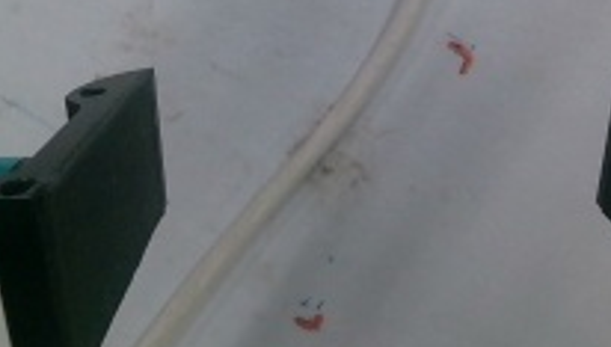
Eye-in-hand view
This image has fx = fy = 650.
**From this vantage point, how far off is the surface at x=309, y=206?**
209 millimetres

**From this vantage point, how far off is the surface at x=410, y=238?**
205 millimetres

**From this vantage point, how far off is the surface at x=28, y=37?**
222 millimetres

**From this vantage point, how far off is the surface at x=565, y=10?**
194 millimetres

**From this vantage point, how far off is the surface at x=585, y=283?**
197 millimetres

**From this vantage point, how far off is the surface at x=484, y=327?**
203 millimetres

